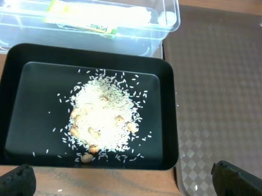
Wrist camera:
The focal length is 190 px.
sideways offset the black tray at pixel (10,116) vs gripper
left: 0.175 m

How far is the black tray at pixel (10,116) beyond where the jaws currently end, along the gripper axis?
0.186 m

